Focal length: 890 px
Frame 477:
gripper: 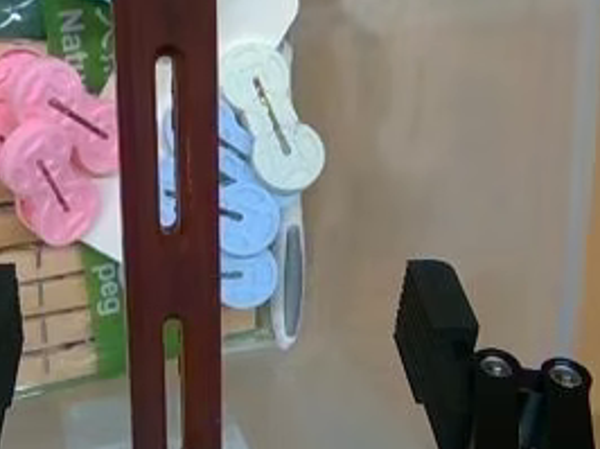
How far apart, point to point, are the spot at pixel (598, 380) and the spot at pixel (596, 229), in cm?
Close to 7.5 centimeters.
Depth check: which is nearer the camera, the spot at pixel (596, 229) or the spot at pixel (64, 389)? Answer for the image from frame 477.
The spot at pixel (64, 389), by the look of it.
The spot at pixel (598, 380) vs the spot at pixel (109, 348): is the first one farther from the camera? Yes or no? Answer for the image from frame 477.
Yes.
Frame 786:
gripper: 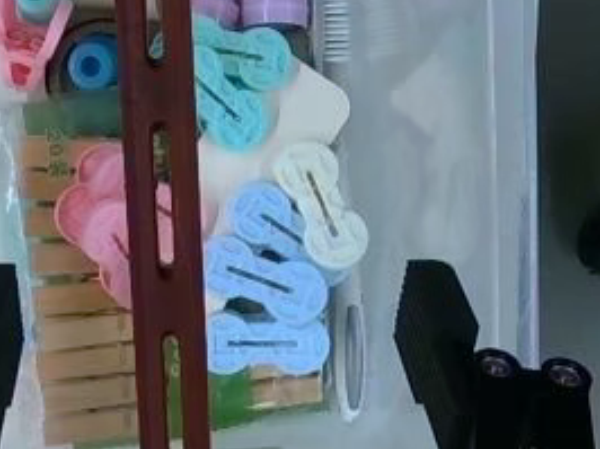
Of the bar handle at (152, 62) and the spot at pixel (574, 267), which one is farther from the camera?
My answer is the spot at pixel (574, 267).
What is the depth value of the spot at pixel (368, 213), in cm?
Looks like 39.4 centimeters.
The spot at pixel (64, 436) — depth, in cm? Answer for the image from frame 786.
That's 37.1 centimeters.
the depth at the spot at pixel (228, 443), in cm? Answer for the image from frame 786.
About 39.4 centimeters.
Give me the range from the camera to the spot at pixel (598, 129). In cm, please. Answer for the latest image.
That's 99.3 centimeters.
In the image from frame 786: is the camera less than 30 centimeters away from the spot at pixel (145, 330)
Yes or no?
Yes.
